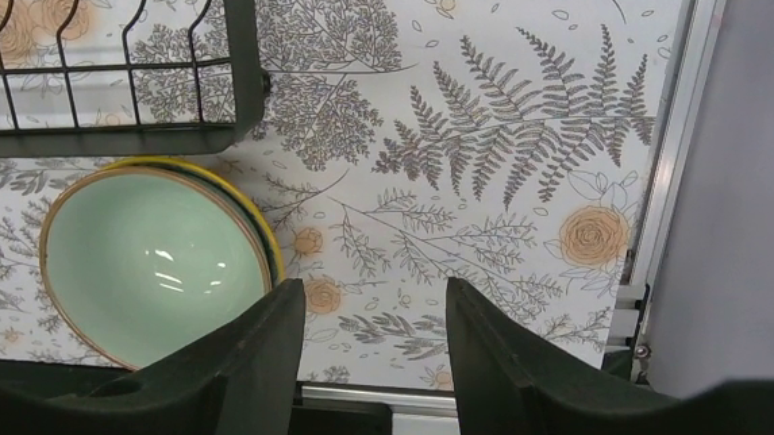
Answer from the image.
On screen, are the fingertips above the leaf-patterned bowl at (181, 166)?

No.

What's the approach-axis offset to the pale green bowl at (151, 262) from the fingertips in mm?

Approx. 93 millimetres.

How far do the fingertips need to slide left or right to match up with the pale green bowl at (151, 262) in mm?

It comes to 128 millimetres to the left.

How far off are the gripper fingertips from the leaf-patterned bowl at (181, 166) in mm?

Looks like 152 millimetres.

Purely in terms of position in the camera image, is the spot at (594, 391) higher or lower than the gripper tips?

In the camera image, the spot at (594, 391) appears lower than the gripper tips.

